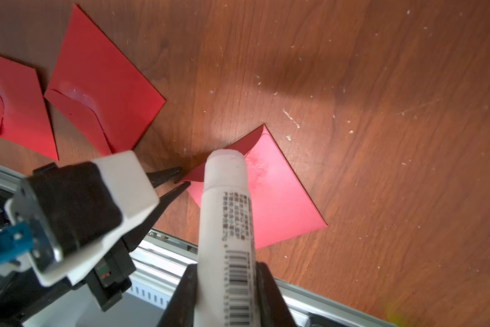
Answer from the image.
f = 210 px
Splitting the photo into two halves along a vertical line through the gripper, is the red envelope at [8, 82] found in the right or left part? Left.
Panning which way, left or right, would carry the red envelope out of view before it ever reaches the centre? Right.
